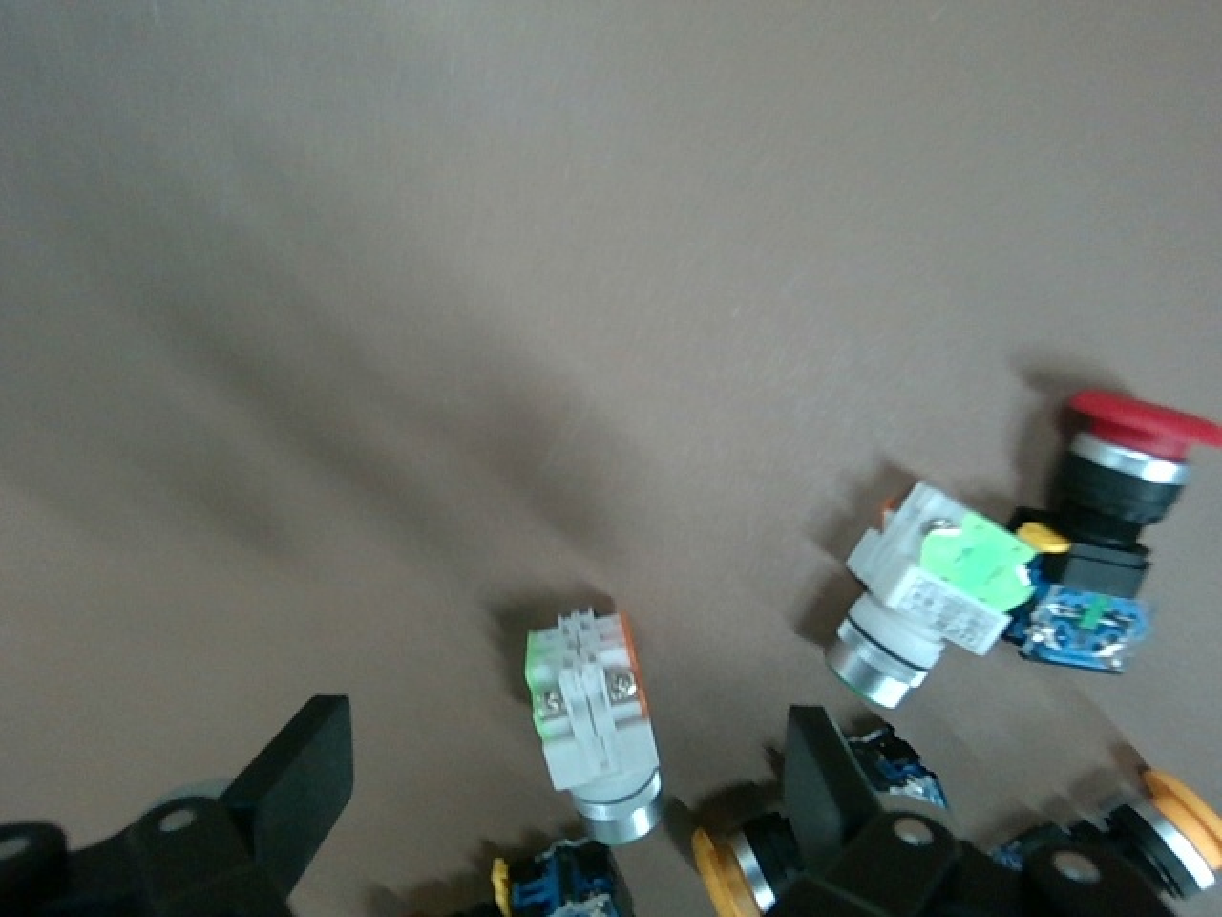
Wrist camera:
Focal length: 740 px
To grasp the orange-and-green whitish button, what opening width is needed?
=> 0.029 m
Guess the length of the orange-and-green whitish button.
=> 0.069 m
